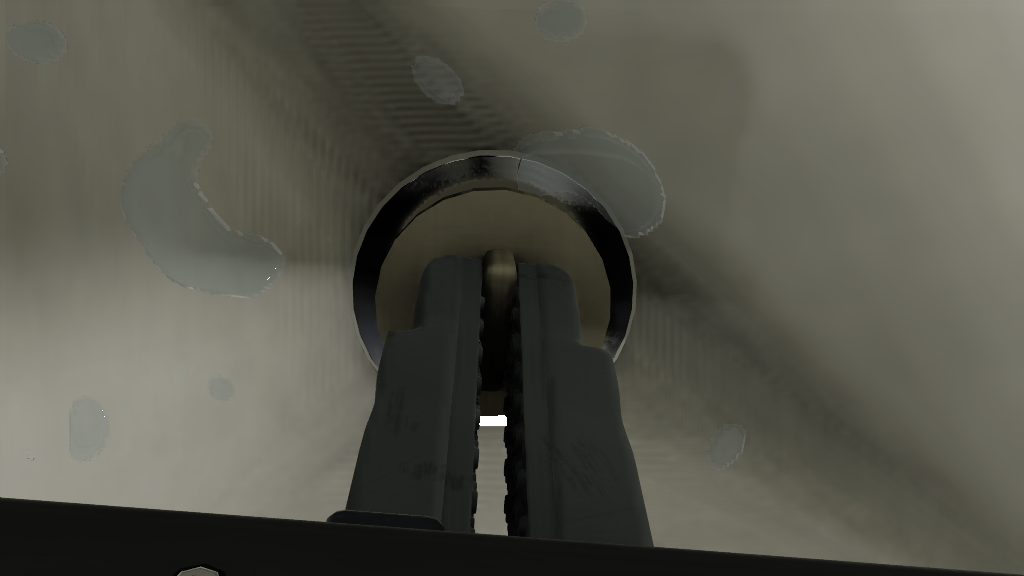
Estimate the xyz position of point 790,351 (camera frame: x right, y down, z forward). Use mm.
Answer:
(60, 14, 186)

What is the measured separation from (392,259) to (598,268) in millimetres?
40

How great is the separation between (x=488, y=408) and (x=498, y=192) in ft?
0.143

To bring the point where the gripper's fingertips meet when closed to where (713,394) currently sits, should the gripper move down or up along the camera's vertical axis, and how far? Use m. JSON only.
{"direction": "down", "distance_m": 0.020}

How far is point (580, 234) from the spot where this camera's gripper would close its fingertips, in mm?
21

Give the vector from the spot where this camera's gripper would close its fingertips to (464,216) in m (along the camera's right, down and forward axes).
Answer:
(-0.006, -0.017, 0.000)

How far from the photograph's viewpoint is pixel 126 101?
0.168 metres

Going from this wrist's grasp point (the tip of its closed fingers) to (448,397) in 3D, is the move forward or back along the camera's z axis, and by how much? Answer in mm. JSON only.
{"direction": "back", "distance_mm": 47}

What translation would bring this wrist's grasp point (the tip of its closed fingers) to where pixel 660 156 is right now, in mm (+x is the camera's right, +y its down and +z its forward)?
(33, -30, 10)

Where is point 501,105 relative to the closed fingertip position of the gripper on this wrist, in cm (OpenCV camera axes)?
(0.1, -3.9, 0.6)

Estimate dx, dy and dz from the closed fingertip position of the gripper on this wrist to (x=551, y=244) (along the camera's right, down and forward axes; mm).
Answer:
(11, -12, 2)

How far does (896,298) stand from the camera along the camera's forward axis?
0.601 feet

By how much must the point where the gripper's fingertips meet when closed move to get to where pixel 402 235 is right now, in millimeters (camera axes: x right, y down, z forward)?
(-18, -14, 1)

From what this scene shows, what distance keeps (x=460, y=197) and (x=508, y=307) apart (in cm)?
2.5

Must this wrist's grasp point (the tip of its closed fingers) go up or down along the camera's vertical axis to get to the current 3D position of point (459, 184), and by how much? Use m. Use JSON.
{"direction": "up", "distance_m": 0.024}

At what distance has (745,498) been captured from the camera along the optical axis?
0.194 m

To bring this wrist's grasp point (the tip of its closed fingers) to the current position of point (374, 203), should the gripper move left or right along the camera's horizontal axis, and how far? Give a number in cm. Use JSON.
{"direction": "left", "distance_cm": 2.4}

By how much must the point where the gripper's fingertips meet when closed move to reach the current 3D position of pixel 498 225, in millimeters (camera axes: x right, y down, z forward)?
(1, -15, 1)

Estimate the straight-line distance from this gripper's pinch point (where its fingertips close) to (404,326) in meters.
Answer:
0.019

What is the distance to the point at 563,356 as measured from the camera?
129 millimetres
